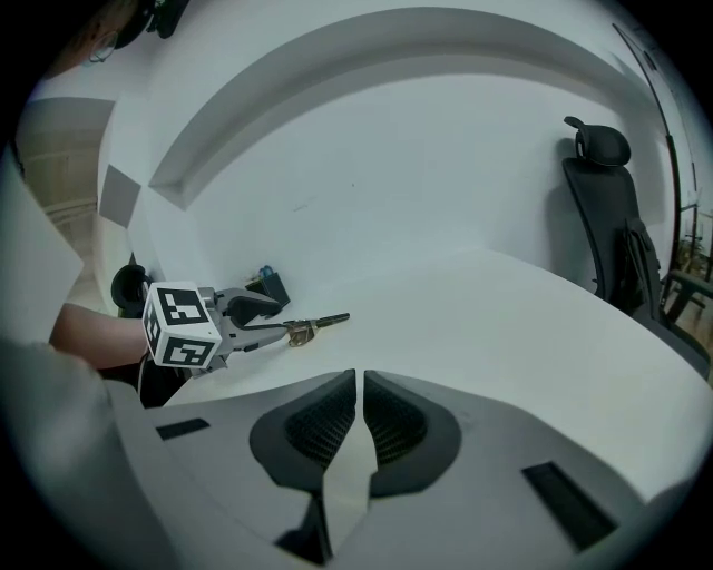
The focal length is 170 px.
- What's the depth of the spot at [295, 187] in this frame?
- 466 mm
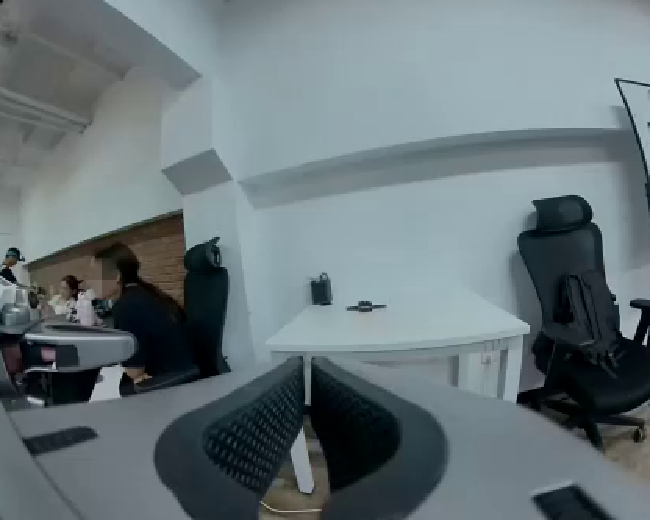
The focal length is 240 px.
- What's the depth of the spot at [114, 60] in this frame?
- 1435 mm
